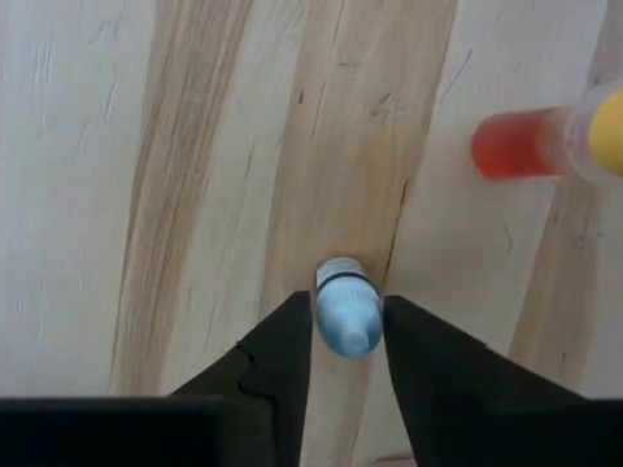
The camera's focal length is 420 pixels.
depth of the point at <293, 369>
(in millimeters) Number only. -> 72
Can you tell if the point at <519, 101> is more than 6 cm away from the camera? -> yes
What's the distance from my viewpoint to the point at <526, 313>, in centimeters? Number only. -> 13.8
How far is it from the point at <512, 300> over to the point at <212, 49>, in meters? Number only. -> 0.123
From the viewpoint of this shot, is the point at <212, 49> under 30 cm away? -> yes
